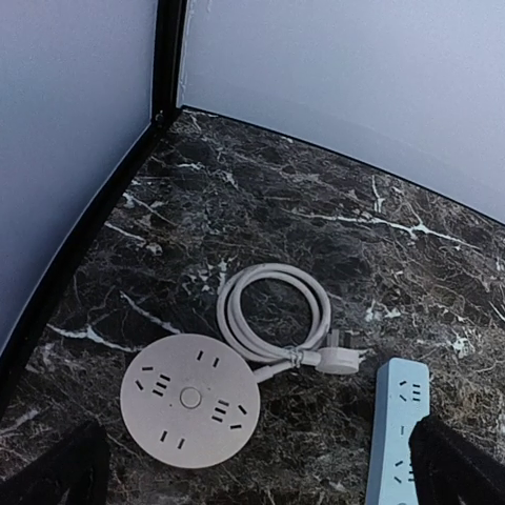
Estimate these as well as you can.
**Compute the lateral displacement of the power strip at (x=402, y=399) from the center of the fingertips. No need to be exact. Say it as you would aloud.**
right one hundred nineteen millimetres

**After going 60 millimetres forward, am I still short of the power strip at (x=402, y=399)?**
yep

